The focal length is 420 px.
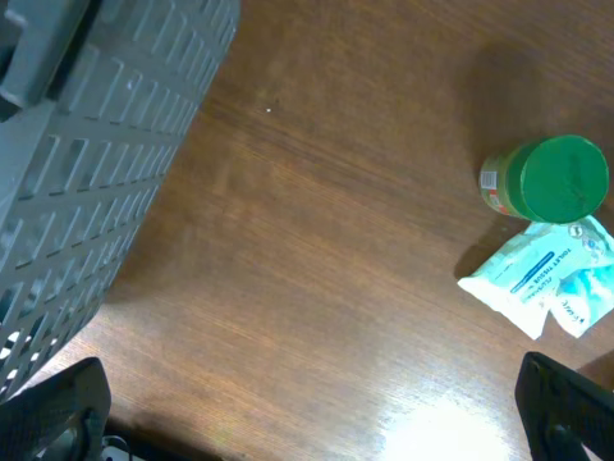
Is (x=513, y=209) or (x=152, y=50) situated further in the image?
(x=513, y=209)

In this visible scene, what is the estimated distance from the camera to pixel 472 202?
1.269ft

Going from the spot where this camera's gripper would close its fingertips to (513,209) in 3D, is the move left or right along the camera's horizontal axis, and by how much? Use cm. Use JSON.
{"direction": "right", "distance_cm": 16.3}

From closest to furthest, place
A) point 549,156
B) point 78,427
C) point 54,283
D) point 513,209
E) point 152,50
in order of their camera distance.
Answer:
point 78,427 → point 152,50 → point 54,283 → point 549,156 → point 513,209

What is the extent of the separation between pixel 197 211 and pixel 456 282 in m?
0.256

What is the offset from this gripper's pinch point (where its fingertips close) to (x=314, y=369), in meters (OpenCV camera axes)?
(0.006, 0.104, 0.316)

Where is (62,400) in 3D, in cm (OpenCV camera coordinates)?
(-4.6, 3.2, 7.9)

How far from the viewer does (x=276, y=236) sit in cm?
39.6

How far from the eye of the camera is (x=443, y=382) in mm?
409

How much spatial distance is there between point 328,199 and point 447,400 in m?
0.234

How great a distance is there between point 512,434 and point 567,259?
19.2cm

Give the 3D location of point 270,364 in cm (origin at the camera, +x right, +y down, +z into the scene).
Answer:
(-3.6, 13.2, 41.2)

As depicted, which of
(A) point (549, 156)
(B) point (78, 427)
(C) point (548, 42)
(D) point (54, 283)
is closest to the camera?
(B) point (78, 427)

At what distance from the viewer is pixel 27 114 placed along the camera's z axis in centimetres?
14.4

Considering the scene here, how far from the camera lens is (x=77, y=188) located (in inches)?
8.08

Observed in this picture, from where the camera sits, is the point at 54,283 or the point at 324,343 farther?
the point at 324,343

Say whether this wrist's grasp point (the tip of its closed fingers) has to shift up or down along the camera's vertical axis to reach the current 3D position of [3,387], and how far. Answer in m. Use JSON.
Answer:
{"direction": "down", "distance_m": 0.062}

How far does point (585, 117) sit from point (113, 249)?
0.431 meters

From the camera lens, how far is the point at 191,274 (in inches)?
15.85

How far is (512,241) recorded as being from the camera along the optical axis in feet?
1.259

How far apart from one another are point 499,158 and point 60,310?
357 mm

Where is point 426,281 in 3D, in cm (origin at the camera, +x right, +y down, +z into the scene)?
(11.5, 4.9, 39.7)

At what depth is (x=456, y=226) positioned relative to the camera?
39.0cm

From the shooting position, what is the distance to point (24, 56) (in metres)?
0.128

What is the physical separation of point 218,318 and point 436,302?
0.213 m

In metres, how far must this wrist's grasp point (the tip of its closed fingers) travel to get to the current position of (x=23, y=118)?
0.133

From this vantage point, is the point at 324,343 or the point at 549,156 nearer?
the point at 549,156
